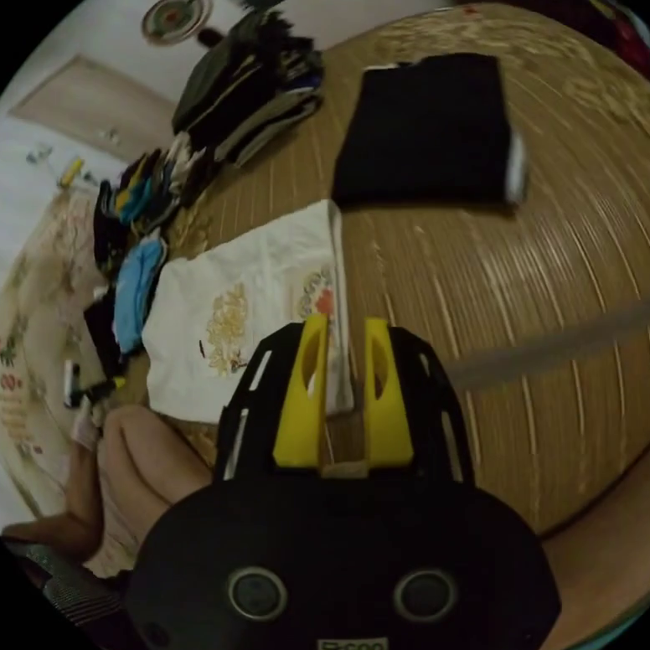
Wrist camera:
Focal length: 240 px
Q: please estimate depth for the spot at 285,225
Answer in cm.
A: About 35.0 cm.
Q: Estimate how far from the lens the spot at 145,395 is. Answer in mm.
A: The camera is 708 mm from the spot at 145,395.
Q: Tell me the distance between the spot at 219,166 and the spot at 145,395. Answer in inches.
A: About 32.9 in apart.
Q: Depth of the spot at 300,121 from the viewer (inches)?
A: Roughly 18.3 in from the viewpoint.
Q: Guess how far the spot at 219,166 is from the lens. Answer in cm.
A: It's 63.2 cm away.
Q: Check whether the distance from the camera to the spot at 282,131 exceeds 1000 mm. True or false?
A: False
